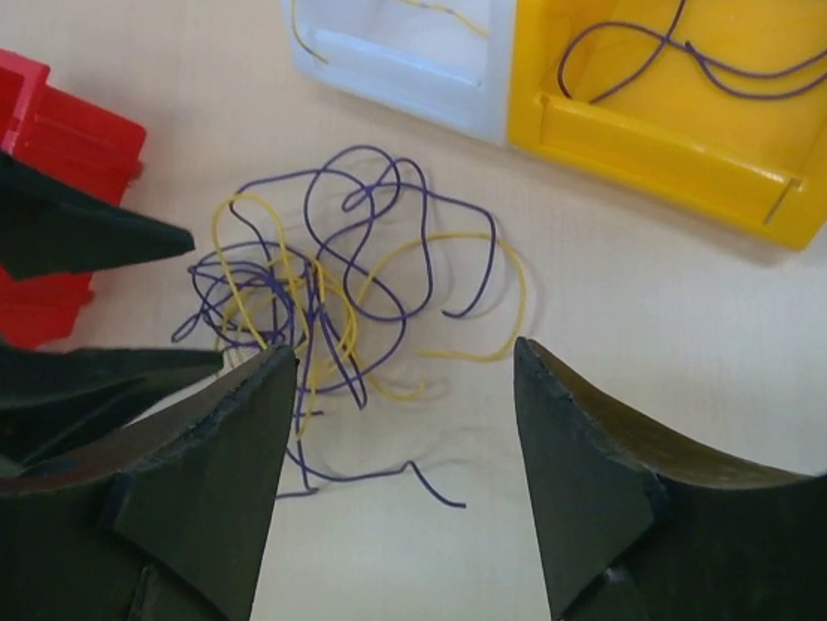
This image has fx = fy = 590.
Prompt: Which side should I shove the red plastic bin located at (x=64, y=136) from, right or left, so it slides out of the frame across the closer side edge?
[A] left [B] right
Response: [B]

Prompt: Which side should I shove the red plastic bin located at (x=64, y=136) from, left or right, so it slides out of the frame across the more distant side edge?
[A] right [B] left
Response: [B]

